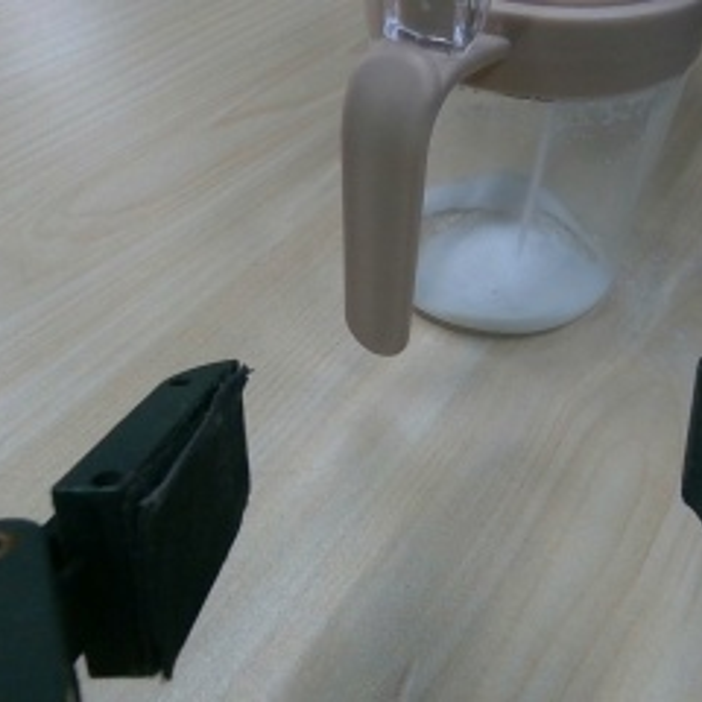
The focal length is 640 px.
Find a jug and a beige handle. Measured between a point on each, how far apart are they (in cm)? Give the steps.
Jug: pixel (492, 185), depth ≈ 15.4 cm
Beige handle: pixel (402, 80), depth ≈ 11.2 cm
Difference across the image ≈ 2.2 cm
Depth difference = 15.4 - 11.2 = 4.2 cm
Distance = sqrt(difference across the image^2 + depth difference^2) = sqrt(2.2^2 + 4.2^2) = 4.7 cm
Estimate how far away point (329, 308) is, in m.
0.196
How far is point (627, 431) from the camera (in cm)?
17.1
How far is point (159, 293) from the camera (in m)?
0.197
